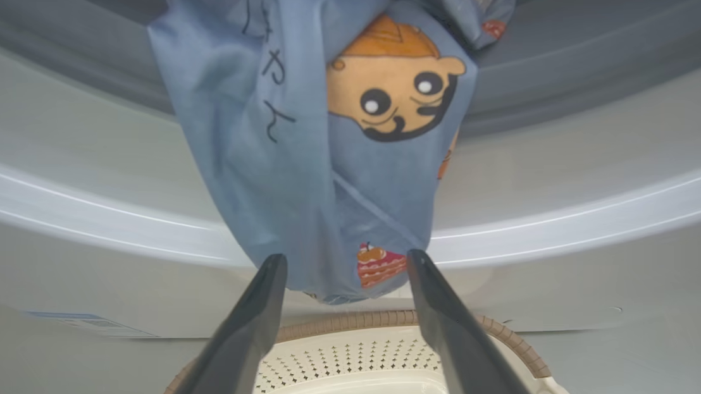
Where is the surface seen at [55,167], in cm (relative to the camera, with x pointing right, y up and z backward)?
(-12.2, 1.2, -12.1)

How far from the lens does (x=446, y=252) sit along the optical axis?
165 mm

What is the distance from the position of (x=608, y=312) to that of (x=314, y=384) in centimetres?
28.3

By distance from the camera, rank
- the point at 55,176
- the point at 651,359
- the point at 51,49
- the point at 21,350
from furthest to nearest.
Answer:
the point at 651,359
the point at 21,350
the point at 55,176
the point at 51,49

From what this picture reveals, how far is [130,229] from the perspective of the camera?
13.5cm

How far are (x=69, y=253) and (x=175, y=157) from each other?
2.99 inches

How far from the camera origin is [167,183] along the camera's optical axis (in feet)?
0.43

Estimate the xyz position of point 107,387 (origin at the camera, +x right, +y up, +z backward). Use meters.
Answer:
(-0.246, -0.193, -0.281)

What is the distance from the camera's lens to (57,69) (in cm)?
9.6

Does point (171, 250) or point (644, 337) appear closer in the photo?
point (171, 250)

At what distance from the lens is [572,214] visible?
15.5cm

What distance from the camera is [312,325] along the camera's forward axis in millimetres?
206

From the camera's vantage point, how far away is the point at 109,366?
292 mm

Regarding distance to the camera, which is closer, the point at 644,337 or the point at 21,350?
the point at 21,350

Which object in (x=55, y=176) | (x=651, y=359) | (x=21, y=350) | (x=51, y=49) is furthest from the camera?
(x=651, y=359)

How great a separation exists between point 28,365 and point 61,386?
1.74 inches

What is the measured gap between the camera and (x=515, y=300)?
0.717ft

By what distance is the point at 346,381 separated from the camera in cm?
30.5

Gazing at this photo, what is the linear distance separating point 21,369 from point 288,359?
29.0 centimetres

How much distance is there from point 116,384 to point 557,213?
40.7cm

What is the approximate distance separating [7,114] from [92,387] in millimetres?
314

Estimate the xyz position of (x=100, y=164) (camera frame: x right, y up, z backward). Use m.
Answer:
(-0.103, 0.014, -0.123)

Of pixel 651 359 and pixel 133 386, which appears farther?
pixel 651 359
